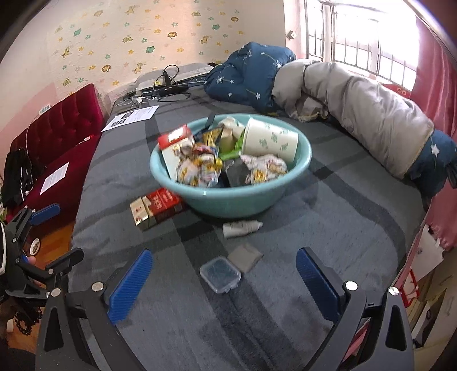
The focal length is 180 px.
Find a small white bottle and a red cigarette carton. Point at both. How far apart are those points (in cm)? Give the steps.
Small white bottle: at (241, 227), depth ~ 25.6 cm
Red cigarette carton: at (157, 207), depth ~ 26.5 cm
Offset across the image ~ 13.6 cm
Depth offset = 26.5 - 25.6 = 0.9 cm
Straight-line distance = sqrt(offset across the image**2 + depth offset**2) = sqrt(13.6**2 + 0.9**2) = 13.6 cm
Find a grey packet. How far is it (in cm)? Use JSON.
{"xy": [246, 256], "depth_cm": 23.0}
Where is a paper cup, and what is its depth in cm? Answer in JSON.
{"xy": [271, 140], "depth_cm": 26.1}
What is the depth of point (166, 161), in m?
0.255
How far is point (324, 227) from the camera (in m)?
0.260
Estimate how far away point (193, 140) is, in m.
0.272
